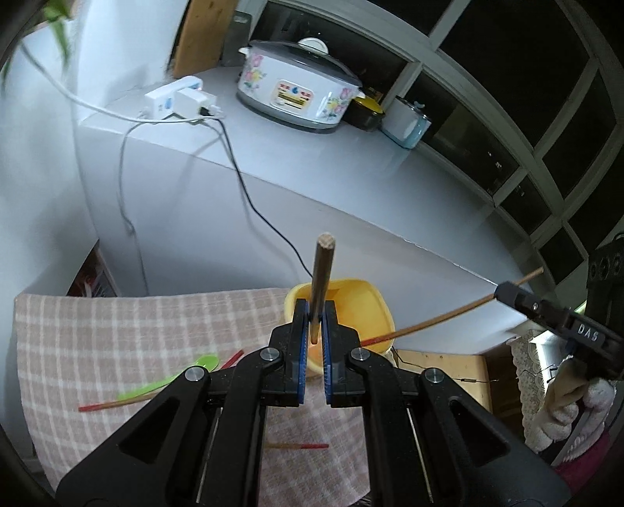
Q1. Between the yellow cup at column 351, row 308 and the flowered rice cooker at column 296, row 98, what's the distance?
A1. Just about 38.8 cm.

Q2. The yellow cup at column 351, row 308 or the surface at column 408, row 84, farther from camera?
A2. It's the surface at column 408, row 84.

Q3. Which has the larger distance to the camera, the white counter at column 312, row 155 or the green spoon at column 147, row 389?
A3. I'd go with the white counter.

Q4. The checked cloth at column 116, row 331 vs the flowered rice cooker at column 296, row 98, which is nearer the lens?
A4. Should be the checked cloth.

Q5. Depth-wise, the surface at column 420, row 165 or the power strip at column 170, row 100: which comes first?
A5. The power strip at column 170, row 100 is in front.

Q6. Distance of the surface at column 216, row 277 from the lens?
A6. Roughly 48.3 cm from the viewpoint.

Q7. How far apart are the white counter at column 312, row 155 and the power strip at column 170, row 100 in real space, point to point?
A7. Around 27.0 cm, point to point.

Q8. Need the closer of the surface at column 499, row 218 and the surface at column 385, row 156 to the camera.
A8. The surface at column 385, row 156 is nearer.

